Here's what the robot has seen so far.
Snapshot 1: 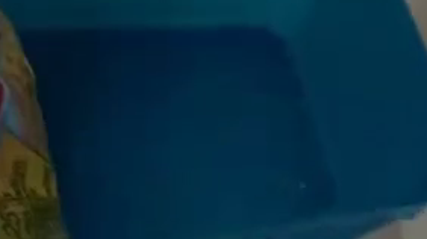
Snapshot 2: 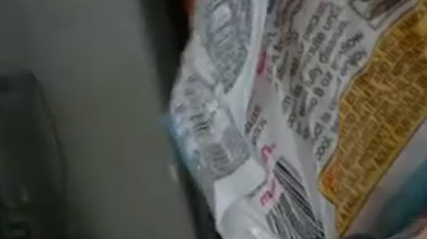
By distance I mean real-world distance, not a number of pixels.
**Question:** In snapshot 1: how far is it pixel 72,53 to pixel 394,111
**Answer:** Close to 123 mm.

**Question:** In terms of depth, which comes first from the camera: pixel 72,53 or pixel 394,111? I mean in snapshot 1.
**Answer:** The nearer one is pixel 394,111.

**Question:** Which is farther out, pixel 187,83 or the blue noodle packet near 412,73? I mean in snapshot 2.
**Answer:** I'd go with pixel 187,83.

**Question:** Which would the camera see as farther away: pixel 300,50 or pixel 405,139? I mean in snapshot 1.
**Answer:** Pixel 300,50 is more distant.

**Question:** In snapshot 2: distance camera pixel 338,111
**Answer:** Roughly 93 mm.

